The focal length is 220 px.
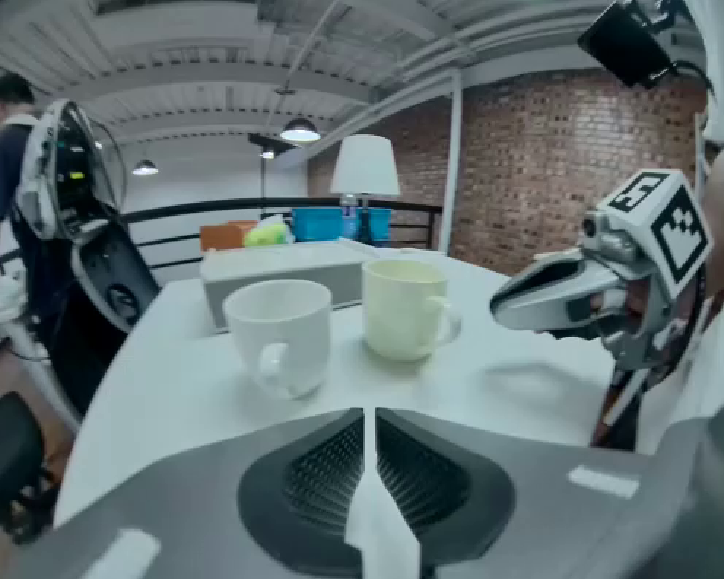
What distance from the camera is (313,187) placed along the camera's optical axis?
541.3cm

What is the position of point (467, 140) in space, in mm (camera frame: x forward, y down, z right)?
(1937, -1576, 1093)

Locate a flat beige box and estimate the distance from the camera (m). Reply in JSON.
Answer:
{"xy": [288, 271], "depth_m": 0.278}

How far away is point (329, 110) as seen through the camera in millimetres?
3699

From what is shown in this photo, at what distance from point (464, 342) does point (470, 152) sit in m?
2.469

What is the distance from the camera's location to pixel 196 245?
3603 mm

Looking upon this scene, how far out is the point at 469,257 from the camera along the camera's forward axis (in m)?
2.198

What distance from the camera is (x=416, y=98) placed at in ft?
7.642

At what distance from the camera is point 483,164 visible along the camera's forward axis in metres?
1.858

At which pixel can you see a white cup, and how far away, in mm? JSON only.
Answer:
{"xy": [282, 334], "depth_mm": 136}

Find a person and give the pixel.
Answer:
(3, 180)

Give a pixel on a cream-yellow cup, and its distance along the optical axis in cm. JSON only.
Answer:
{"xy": [406, 309], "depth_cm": 19.5}

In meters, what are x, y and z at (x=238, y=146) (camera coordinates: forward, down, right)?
(4.186, -3.283, -2.800)

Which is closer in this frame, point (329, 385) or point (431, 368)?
point (329, 385)

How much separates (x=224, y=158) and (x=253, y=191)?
3.376 ft

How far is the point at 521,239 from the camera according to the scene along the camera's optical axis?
1.693 meters

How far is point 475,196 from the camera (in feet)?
6.622

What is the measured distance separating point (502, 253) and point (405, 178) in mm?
1708

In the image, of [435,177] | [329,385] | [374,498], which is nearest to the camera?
[374,498]

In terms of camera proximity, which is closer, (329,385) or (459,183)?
(329,385)

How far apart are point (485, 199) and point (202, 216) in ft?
15.132
